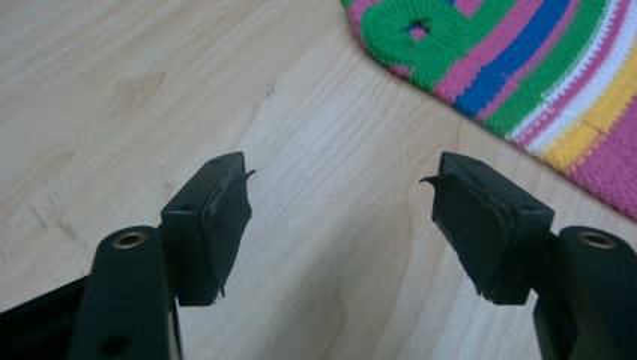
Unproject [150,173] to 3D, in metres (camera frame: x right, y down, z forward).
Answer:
(-0.089, -0.004, 0.171)

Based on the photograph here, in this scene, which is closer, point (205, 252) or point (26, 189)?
point (205, 252)

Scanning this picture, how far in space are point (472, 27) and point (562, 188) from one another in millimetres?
108

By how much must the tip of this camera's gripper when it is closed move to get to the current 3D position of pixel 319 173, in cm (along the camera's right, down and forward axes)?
(-1.0, -0.6, 5.6)

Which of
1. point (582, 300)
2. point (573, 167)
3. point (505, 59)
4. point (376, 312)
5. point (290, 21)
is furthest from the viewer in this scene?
point (290, 21)

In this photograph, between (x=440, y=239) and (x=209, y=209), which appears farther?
(x=440, y=239)

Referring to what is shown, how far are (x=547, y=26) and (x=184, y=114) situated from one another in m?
0.225

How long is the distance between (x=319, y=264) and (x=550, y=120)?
141 mm

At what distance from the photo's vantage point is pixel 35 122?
18.8 cm

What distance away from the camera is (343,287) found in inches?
5.62

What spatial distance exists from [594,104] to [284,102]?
168 mm

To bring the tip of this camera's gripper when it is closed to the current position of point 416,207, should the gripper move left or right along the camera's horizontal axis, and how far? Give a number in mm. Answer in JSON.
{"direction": "right", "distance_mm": 37}

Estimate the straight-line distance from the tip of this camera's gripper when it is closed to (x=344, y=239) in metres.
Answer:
0.048

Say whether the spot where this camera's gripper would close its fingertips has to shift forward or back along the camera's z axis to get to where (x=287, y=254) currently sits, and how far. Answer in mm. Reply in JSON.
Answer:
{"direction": "forward", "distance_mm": 38}

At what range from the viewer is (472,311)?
0.447 feet

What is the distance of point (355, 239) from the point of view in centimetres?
15.2

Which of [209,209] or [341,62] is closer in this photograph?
[209,209]

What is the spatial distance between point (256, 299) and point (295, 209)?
0.045 m

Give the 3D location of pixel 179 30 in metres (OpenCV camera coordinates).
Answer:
(-0.093, -0.100, 0.216)

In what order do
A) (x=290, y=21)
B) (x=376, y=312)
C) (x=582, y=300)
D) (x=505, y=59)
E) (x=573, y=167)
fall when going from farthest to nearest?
(x=290, y=21)
(x=505, y=59)
(x=573, y=167)
(x=376, y=312)
(x=582, y=300)

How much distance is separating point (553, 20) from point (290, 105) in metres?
0.171

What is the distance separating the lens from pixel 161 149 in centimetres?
17.7

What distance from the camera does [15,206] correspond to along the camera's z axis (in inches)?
6.55

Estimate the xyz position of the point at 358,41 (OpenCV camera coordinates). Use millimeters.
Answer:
(25, -88, 206)

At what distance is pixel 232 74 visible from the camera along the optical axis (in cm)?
19.8

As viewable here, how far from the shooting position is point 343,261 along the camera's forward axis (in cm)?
14.8

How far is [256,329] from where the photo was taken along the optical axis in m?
0.136
